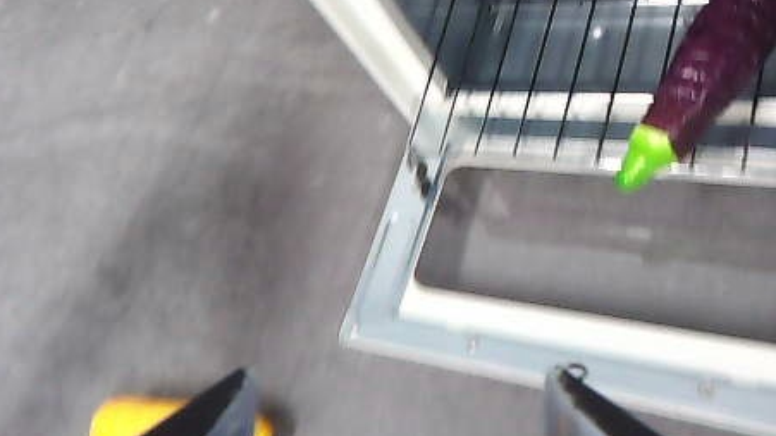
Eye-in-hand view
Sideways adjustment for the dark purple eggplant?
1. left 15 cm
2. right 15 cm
2.
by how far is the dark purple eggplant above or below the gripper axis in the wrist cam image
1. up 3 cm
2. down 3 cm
1.
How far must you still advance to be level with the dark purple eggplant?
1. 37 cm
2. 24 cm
2.
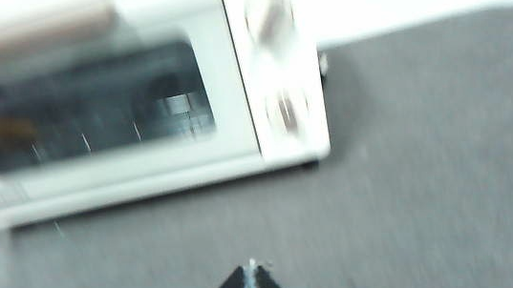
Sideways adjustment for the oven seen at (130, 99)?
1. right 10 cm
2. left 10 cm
2.
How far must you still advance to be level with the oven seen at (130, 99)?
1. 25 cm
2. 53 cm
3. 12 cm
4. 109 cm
1.
